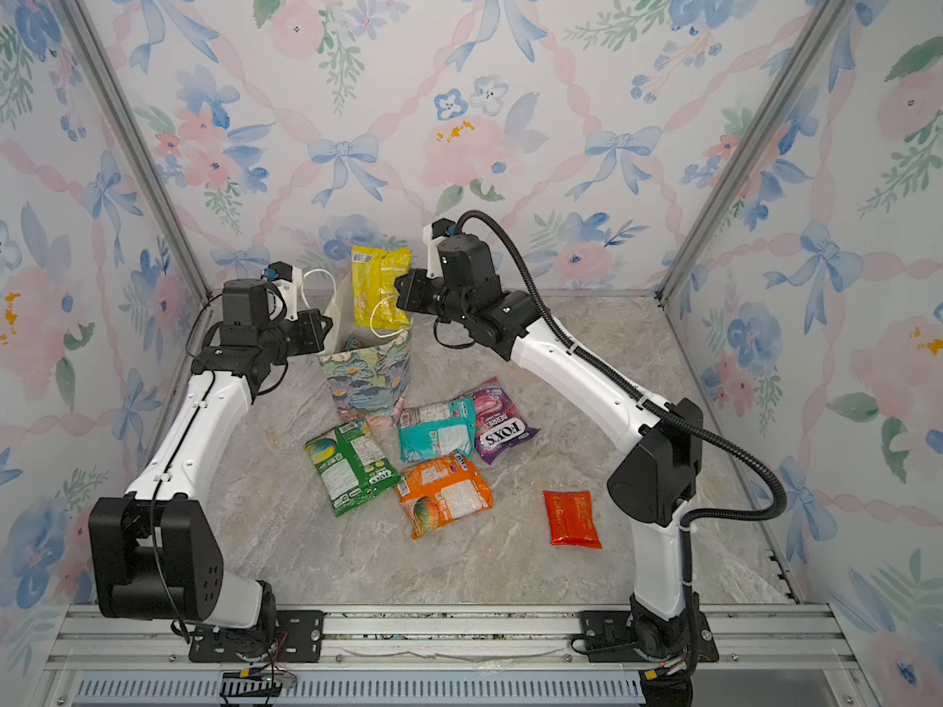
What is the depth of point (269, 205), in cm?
107.7
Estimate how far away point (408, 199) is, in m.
1.07
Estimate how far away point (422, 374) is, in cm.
107.8
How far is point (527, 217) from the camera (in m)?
1.10
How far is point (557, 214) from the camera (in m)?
1.11
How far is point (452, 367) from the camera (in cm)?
109.1
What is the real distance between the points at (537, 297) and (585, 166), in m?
0.57
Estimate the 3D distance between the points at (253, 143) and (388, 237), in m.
0.35
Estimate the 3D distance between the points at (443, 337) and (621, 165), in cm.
52.6
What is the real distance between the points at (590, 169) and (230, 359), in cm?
82.5
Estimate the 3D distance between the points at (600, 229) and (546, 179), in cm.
20.0
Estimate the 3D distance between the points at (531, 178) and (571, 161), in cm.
8.4
